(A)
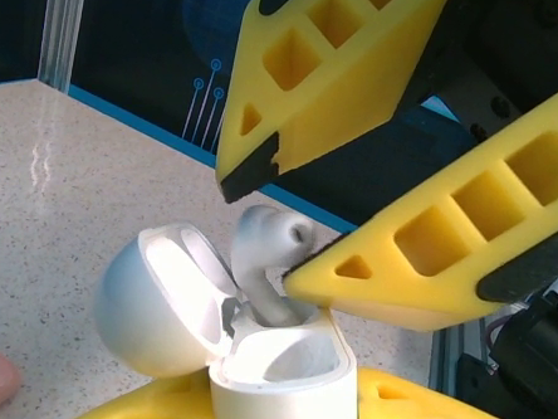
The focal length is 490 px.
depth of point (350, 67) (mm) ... 94
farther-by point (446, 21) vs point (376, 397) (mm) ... 28
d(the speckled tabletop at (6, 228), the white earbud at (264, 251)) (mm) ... 444
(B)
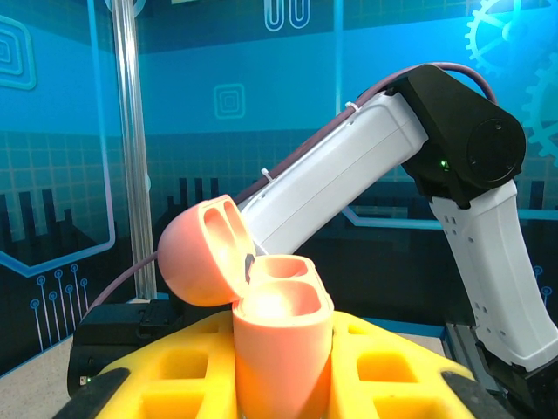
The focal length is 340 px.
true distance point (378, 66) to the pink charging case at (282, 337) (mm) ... 698
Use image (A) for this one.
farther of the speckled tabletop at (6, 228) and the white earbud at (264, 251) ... speckled tabletop
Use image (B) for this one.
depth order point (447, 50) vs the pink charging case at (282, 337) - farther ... point (447, 50)
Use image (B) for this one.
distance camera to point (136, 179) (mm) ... 842
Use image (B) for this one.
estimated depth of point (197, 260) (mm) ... 70
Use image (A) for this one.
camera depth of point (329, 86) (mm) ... 95
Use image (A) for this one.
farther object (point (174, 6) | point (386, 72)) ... point (174, 6)
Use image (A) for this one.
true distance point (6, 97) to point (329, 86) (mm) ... 743
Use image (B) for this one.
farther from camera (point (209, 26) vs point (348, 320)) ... point (209, 26)
